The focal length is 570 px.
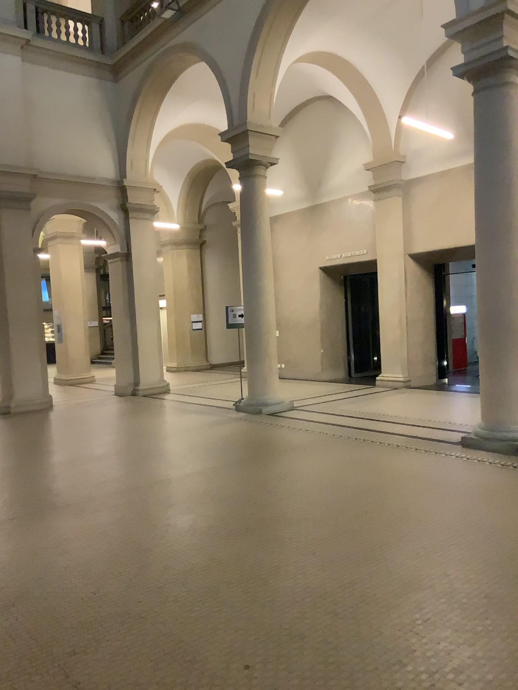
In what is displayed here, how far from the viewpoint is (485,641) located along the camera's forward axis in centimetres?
268

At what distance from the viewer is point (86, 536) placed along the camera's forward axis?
13.6 feet

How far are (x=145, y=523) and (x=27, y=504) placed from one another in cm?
120

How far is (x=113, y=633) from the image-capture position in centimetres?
289

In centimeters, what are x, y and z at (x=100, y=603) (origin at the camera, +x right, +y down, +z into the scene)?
(-88, 149, 319)

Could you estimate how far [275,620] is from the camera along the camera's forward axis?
9.67 ft

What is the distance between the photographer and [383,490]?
4.86 m

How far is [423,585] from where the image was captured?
323 cm

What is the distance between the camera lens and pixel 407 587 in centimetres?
321

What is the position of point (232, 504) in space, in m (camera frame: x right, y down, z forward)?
(-0.21, 1.38, 4.75)

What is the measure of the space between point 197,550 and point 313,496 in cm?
131

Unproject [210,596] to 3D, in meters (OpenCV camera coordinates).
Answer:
(-0.27, 1.46, 3.22)

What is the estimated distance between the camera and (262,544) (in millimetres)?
3904

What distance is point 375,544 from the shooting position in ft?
12.5
